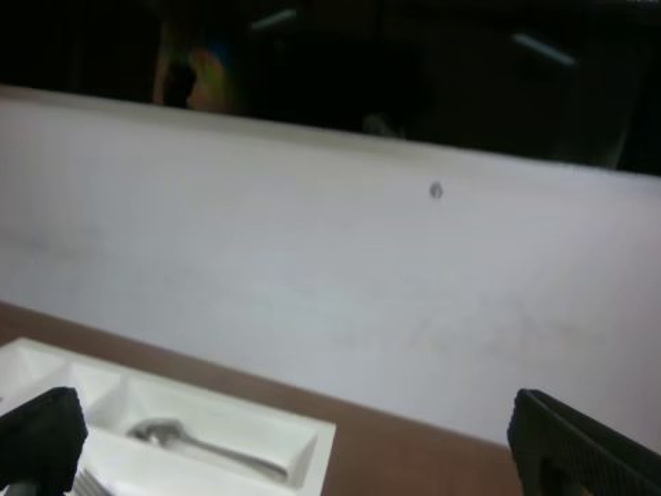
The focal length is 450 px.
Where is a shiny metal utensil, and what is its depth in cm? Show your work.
Location: (160, 431)
Opposite edges: (138, 424), (282, 467)
Apparent span = √((282 − 138)² + (467 − 424)²) = 150 px
True span ≈ 17.8 cm
Depth = focal length × true span / apparent span = 450 × 17.8 / 150 = 53.4 cm
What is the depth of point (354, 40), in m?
0.62
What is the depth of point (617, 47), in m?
0.54
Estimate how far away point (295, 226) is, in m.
0.67
